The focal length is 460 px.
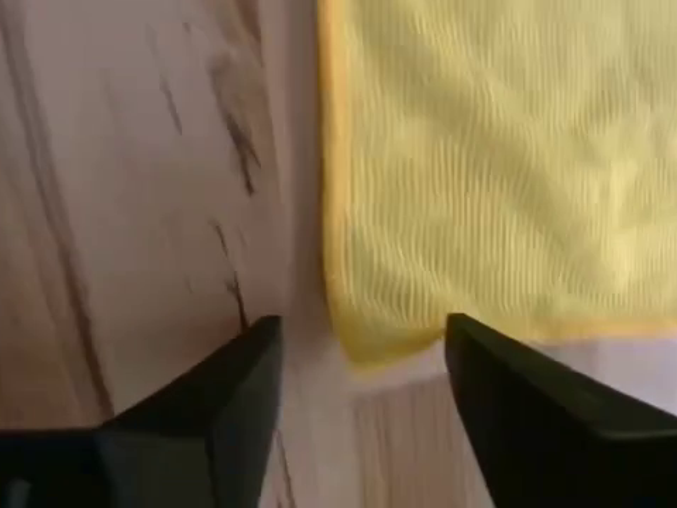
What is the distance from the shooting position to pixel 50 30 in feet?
0.294

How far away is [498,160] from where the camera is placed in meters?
0.128

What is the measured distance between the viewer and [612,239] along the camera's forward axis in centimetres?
14.4

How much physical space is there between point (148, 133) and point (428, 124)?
2.70 inches

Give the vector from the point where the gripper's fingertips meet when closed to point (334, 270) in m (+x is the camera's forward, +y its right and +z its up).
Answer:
(0.004, -0.008, 0.015)

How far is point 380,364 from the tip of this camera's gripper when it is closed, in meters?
0.016

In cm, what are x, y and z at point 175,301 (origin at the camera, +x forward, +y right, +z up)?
(10.3, -3.7, -1.1)

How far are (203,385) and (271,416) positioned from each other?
0.027 m

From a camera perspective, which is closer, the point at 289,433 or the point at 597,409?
the point at 597,409

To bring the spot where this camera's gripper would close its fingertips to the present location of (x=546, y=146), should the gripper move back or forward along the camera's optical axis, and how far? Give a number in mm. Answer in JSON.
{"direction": "forward", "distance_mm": 24}

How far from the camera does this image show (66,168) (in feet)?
0.305

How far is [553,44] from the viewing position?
13.1cm

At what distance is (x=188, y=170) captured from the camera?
101 mm

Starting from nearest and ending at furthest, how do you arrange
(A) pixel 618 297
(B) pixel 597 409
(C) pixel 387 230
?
(B) pixel 597 409
(C) pixel 387 230
(A) pixel 618 297

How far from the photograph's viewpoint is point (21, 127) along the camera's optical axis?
9.0 cm

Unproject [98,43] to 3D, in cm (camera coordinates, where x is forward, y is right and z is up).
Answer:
(9.3, -5.0, 4.4)

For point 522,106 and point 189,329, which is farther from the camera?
point 522,106

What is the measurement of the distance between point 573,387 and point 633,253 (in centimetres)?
10.0

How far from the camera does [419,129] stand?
119 millimetres

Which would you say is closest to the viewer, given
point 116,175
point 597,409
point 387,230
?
point 597,409

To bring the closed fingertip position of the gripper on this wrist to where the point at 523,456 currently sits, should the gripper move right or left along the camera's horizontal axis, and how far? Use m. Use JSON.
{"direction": "right", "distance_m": 0.022}

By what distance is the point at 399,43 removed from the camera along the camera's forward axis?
0.115 metres

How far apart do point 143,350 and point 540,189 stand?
115mm

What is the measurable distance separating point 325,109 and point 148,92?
0.040 meters

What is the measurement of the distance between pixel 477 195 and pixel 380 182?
29mm

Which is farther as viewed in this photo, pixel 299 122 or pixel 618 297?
pixel 618 297

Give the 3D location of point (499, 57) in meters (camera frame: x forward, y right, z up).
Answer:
(0.125, 0.044, 0.053)
